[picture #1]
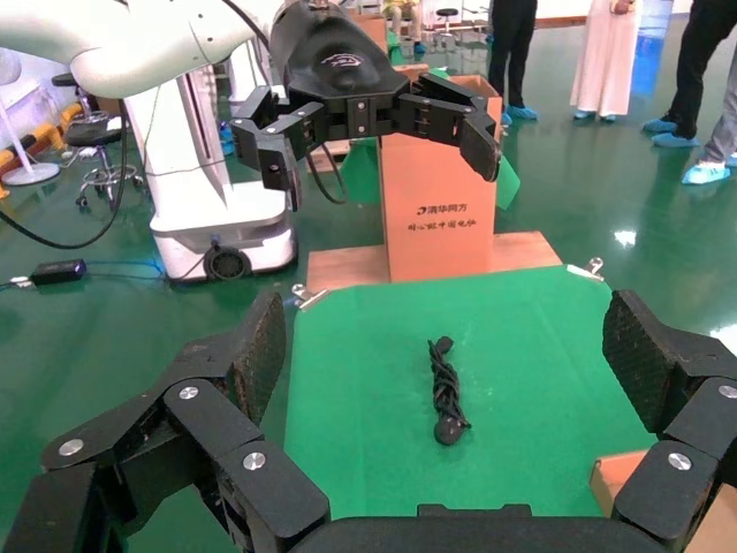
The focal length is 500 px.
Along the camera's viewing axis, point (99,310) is 2.12 meters out.
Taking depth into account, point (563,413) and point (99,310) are 1.97 meters apart.
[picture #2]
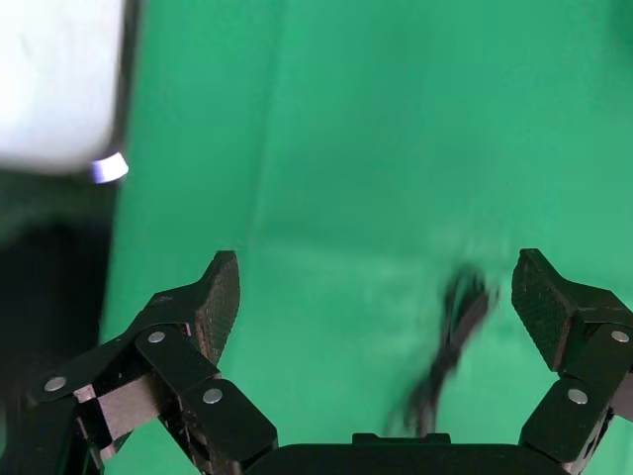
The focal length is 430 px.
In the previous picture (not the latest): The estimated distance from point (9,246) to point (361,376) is 2.58 meters.
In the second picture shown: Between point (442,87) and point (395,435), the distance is 0.27 meters.
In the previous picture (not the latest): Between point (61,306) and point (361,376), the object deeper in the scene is point (61,306).
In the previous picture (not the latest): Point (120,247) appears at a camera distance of 2.55 meters.
